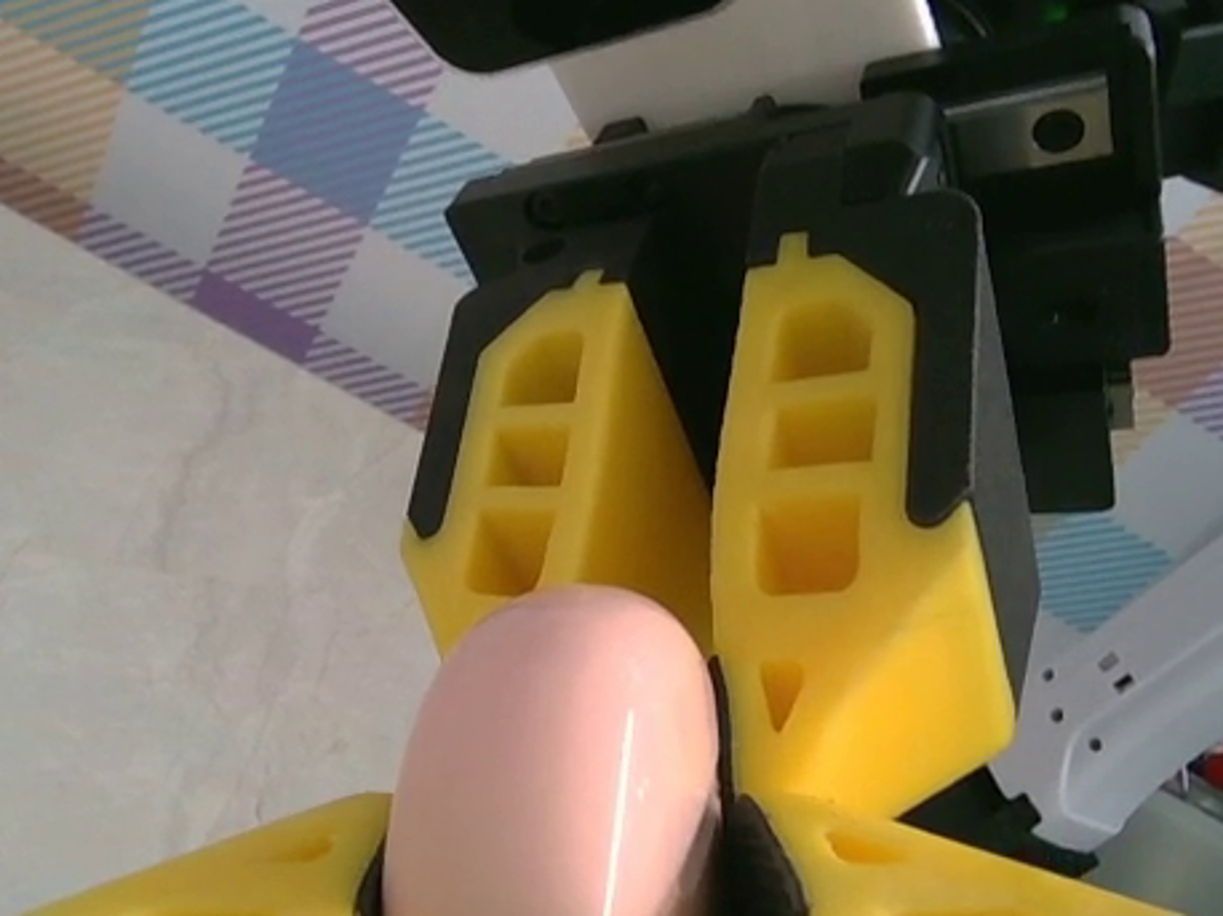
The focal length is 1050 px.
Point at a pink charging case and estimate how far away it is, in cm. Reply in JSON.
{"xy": [538, 746], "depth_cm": 6.9}
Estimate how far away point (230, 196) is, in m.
0.701
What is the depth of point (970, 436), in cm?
9.7
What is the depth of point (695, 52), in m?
0.143
